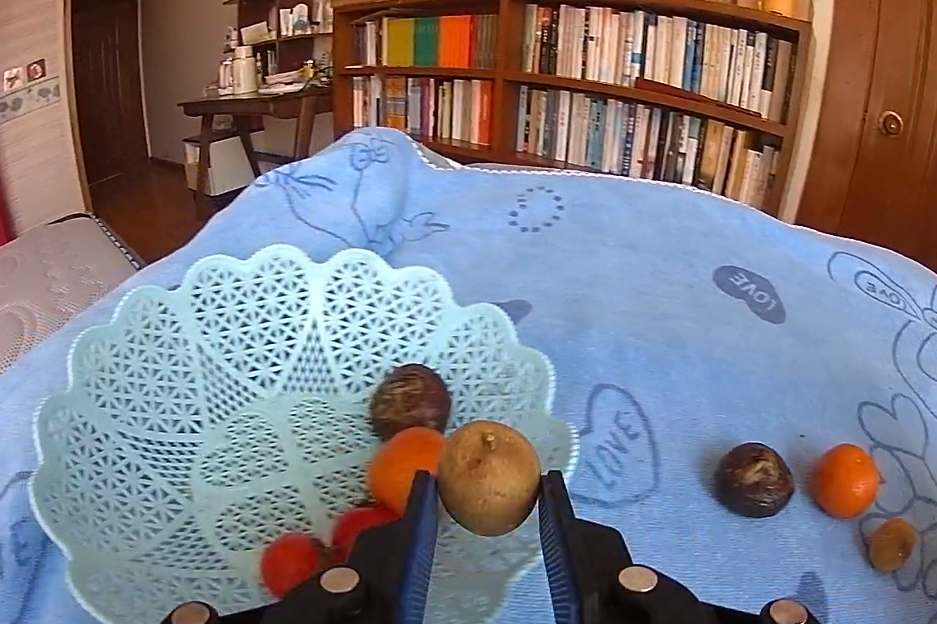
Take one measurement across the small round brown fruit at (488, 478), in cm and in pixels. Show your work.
Actual size ~ 2.7 cm
Edge pixels: (471, 530), (506, 425)
Size in pixels = sqrt((506 - 471)**2 + (530 - 425)**2) = 111 px
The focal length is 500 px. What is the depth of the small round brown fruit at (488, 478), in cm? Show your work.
Depth = focal length * actual size / size in pixels = 500 * 2.7 / 111 = 12.2 cm
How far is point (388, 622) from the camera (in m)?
0.07
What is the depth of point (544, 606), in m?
0.17
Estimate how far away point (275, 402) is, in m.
0.24
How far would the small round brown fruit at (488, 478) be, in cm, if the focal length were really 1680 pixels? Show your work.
Depth = focal length * actual size / size in pixels = 1680 * 2.7 / 111 = 40.9 cm
